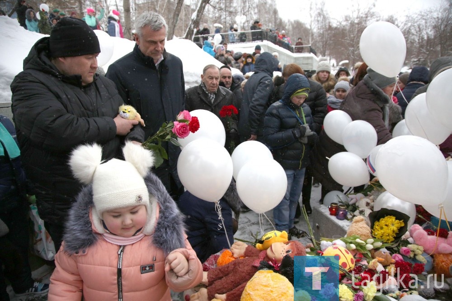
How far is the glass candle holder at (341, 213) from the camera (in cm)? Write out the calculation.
Edge pixels: (341, 204), (341, 220)
Physical span ≈ 17.2 cm
Span in pixels = 220 - 204 = 16 px
Focal length ≈ 290 px
Distance from the camera = focal length * physical span / span in pixels = 290 * 17.2 / 16 = 311.8 cm
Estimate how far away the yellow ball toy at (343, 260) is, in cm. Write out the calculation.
Edge pixels: (325, 249), (354, 267)
Physical span ≈ 24.1 cm
Span in pixels = sqrt((354 - 325)^2 + (267 - 249)^2) = 34 px
Distance from the camera = focal length * physical span / span in pixels = 290 * 24.1 / 34 = 205.6 cm
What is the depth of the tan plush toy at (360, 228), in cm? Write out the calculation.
Edge pixels: (346, 235), (371, 235)
Physical span ≈ 21.3 cm
Span in pixels = 371 - 346 = 25 px
Distance from the camera = focal length * physical span / span in pixels = 290 * 21.3 / 25 = 247.1 cm
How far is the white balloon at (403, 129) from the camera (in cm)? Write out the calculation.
Edge pixels: (392, 136), (411, 133)
Physical span ≈ 22.8 cm
Span in pixels = sqrt((411 - 392)^2 + (136 - 133)^2) = 19 px
Distance from the camera = focal length * physical span / span in pixels = 290 * 22.8 / 19 = 348.0 cm
